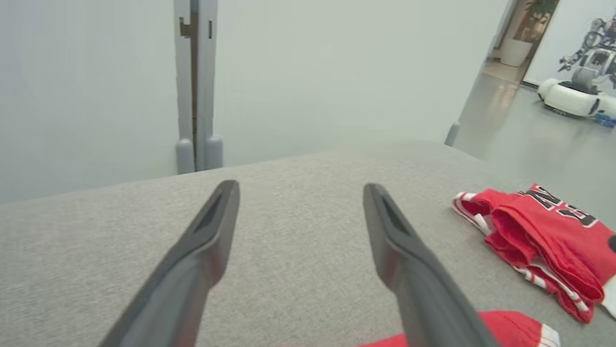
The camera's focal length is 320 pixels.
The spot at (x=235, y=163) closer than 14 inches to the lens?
no

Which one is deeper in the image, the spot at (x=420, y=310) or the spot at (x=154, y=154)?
spot at (x=154, y=154)

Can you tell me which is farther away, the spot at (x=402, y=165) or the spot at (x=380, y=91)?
spot at (x=380, y=91)

